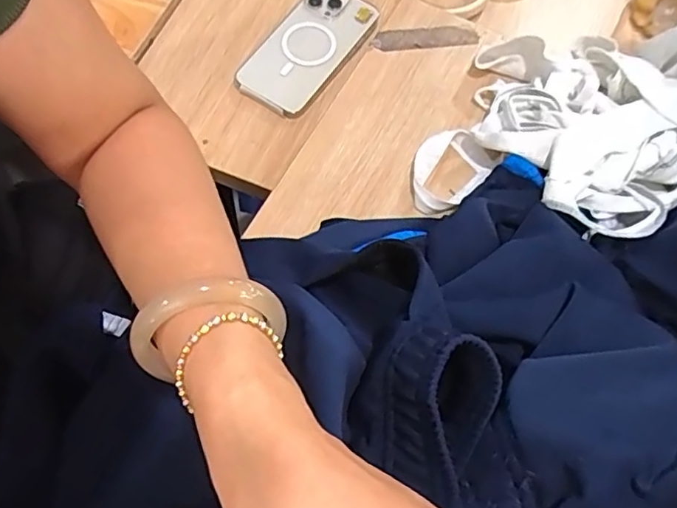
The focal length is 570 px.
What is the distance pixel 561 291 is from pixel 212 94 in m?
0.38

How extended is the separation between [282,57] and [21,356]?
0.37 m

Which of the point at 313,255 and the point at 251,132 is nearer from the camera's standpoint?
the point at 313,255

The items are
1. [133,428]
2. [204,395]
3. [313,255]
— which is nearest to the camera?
[204,395]

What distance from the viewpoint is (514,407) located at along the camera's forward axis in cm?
28.1

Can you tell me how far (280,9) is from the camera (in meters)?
0.60

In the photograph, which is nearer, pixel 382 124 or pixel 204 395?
pixel 204 395

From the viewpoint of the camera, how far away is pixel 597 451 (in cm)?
25.6

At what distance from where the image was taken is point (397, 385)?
283 mm

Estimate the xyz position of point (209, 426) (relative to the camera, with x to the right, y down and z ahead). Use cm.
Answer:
(-4.7, 6.3, 20.6)

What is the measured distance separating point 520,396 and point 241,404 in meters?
0.15

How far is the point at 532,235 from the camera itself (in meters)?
0.38

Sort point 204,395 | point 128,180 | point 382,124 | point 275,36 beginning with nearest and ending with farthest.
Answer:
1. point 204,395
2. point 128,180
3. point 382,124
4. point 275,36

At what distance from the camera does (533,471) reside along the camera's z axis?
0.26 metres

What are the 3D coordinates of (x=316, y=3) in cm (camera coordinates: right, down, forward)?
(-2.4, -26.2, 60.2)

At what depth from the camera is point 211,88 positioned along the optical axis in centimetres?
57.0

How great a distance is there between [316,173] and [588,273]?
22.5cm

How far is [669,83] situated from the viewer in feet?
1.60

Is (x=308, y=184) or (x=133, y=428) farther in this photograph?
(x=308, y=184)

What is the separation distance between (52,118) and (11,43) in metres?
0.04

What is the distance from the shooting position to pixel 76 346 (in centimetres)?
37.4

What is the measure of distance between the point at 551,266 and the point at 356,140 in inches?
8.13

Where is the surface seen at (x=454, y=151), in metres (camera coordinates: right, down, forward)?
(0.100, -0.089, 0.506)
